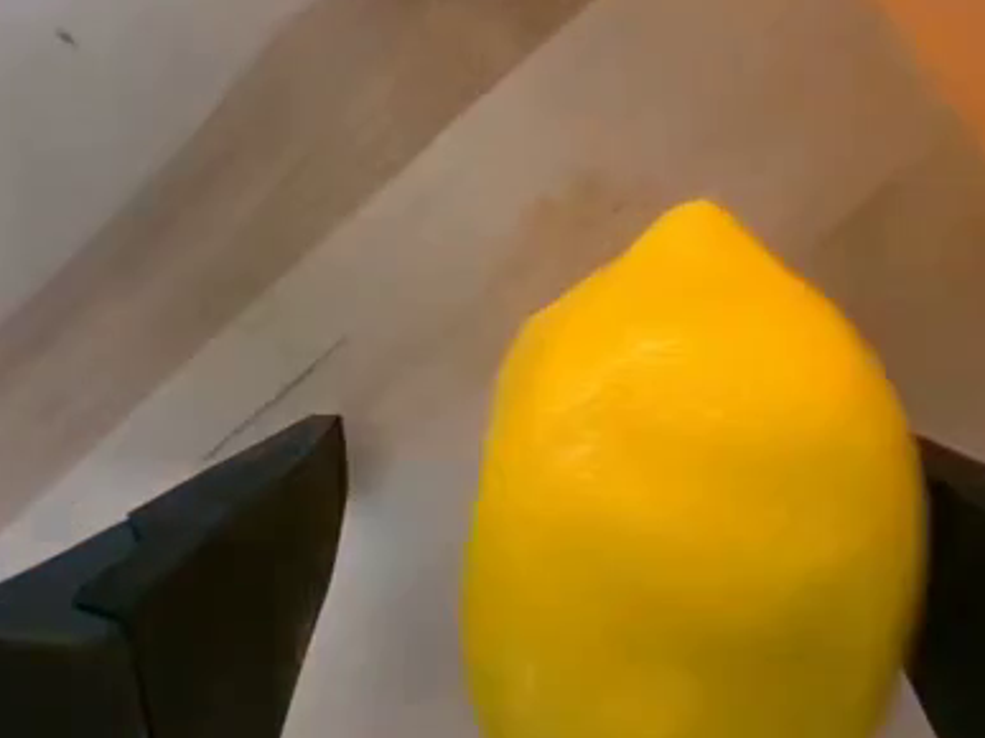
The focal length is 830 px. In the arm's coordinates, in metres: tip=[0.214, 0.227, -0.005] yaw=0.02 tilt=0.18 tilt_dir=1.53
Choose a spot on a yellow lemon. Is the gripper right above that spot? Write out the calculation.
Yellow lemon: at (698, 487)
Going straight down, the gripper lands at: (600, 459)
Offset right in the picture: about 0.005 m
Offset up in the picture: about 0.011 m, ignoring height (the point only appears below the landing spot because of the viewpoint)
Picture right, in the arm's axes = (cos(yaw), sin(yaw)) = (cos(0.02), sin(0.02)) = (1.000, 0.020)
Picture up, in the arm's axes = (-sin(yaw), cos(yaw)) = (-0.020, 1.000)
Move = offset right * picture right + offset up * picture up = 0.005 * (1.000, 0.020) + 0.011 * (-0.020, 1.000) = (0.005, 0.011) m
New position = tip + move = (0.214, 0.227) + (0.005, 0.011) = (0.219, 0.238) m
Length of the move = sqrt(0.005^2 + 0.011^2) = 0.012 m
Lined up (within 0.02 m)? 0.012 < 0.02, so yes
